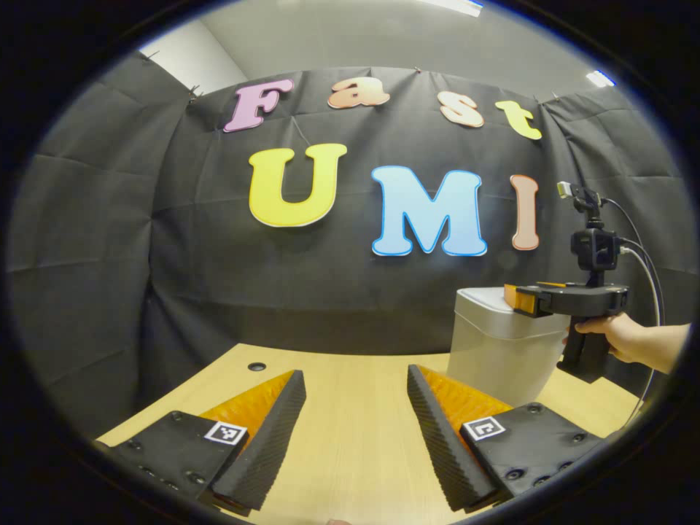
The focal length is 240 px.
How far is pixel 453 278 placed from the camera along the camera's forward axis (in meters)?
0.780

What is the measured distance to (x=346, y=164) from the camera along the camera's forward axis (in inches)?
30.65

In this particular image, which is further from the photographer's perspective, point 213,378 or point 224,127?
point 224,127

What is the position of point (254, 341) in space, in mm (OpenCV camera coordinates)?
(-379, 351, 814)

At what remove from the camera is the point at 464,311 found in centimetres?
45.2

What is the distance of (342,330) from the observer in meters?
0.800

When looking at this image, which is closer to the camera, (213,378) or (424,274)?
(213,378)

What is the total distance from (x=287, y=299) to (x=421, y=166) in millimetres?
739

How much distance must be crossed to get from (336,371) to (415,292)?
0.403 meters

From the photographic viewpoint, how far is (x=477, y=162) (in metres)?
0.770

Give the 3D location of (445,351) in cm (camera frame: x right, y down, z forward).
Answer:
(36.7, 38.4, 78.4)

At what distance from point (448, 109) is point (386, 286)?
0.933 m

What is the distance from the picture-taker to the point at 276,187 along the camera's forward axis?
30.67 inches

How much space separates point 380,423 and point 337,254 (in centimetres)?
59.1

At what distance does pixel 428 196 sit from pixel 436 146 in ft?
0.860

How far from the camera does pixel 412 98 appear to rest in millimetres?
765

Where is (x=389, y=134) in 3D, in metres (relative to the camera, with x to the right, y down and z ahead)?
(0.153, -0.567, 0.774)

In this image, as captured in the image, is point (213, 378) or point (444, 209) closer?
point (213, 378)

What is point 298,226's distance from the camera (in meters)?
0.786

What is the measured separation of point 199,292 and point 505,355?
40.08 inches

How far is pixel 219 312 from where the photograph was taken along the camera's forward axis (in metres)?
0.810
